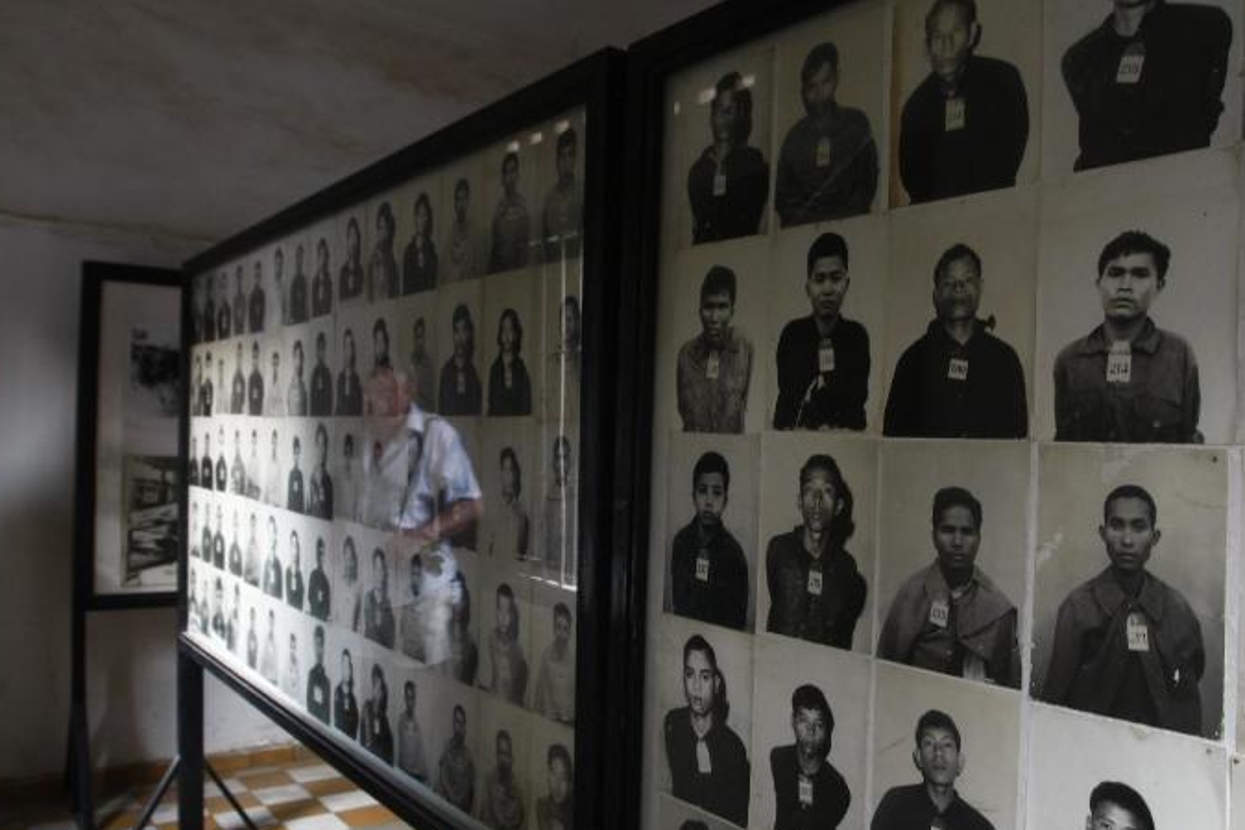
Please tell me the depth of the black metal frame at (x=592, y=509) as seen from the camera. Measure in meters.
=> Roughly 1.82 metres
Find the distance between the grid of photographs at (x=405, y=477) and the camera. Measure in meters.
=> Roughly 2.45 metres
